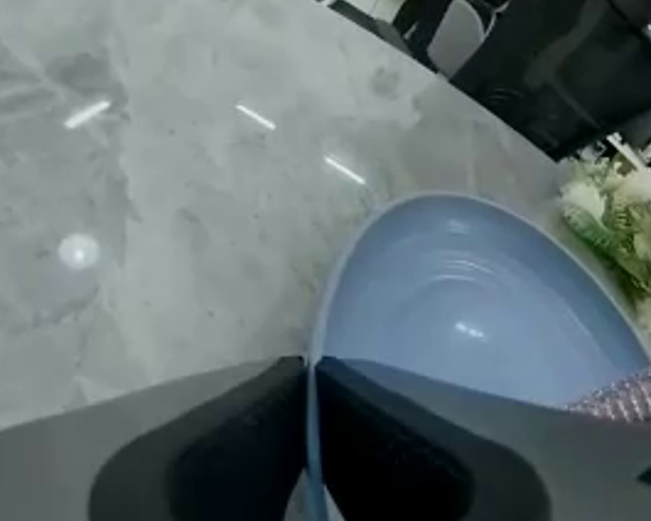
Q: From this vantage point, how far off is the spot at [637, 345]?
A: around 21.0 cm
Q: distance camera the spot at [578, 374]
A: around 21.4 cm
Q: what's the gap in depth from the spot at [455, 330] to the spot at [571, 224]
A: around 14.6 cm
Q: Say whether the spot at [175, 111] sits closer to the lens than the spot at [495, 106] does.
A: yes
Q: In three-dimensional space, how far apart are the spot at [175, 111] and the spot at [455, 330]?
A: around 18.7 cm
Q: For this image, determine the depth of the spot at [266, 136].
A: around 20.7 cm
